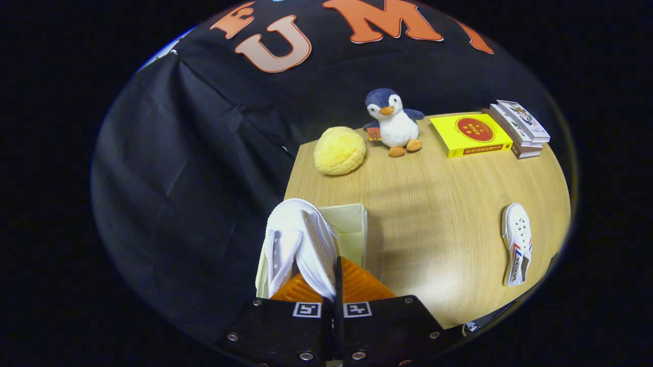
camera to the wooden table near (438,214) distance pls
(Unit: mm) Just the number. 331
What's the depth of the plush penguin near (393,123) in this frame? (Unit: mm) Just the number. 406
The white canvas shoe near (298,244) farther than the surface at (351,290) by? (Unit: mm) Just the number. 34
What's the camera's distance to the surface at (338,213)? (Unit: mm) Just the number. 294
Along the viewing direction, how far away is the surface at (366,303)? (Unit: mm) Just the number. 65
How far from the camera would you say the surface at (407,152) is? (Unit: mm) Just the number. 468
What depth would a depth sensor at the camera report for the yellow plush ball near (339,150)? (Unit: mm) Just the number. 446
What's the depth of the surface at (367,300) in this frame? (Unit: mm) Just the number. 75
